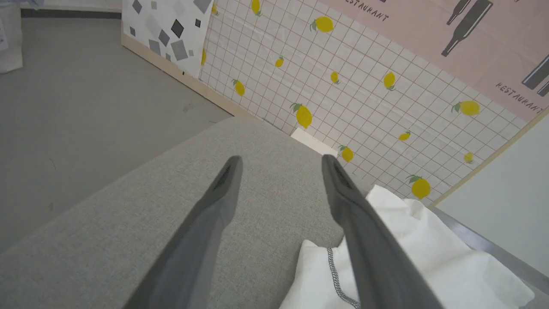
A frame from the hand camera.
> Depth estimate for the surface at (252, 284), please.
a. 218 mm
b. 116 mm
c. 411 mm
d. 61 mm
a.
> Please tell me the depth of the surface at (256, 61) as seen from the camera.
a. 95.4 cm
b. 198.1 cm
a.
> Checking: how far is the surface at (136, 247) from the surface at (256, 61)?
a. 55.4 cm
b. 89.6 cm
b.
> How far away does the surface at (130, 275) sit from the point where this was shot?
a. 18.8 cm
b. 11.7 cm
a.
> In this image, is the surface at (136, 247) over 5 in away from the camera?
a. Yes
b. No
a.
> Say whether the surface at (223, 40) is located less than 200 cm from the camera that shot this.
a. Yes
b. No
a.
